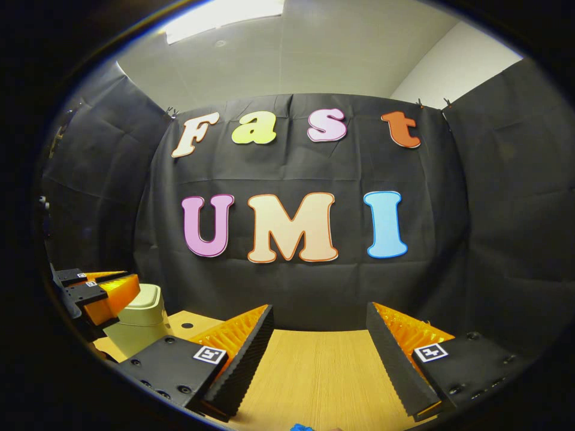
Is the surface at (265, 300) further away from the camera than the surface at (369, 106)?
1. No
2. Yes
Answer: 1
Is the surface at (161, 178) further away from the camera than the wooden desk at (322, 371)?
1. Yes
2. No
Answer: 1
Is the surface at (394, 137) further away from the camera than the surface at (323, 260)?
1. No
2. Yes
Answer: 2
